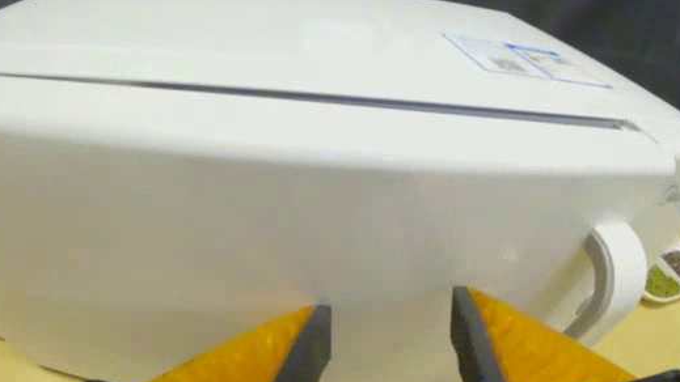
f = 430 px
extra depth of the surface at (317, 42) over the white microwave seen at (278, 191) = 63mm
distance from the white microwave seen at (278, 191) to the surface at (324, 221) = 19mm
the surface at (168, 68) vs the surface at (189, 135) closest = The surface at (189, 135)
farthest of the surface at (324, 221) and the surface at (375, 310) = The surface at (375, 310)
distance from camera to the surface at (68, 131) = 102mm
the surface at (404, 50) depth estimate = 195mm
